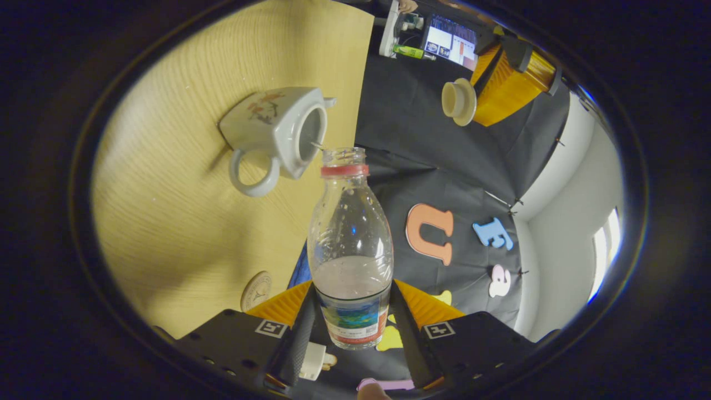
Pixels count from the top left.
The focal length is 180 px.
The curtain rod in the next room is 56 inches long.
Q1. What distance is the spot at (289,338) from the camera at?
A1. 6.5 centimeters.

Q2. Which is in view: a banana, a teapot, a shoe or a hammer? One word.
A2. Teapot

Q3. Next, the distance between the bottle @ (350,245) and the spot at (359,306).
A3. 5.0 centimeters.

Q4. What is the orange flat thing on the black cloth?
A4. A letter U

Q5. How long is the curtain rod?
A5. The curtain rod is 56 inches long.

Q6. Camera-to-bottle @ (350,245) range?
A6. 10.3 centimeters.

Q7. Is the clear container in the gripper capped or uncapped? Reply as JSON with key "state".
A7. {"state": "uncapped"}

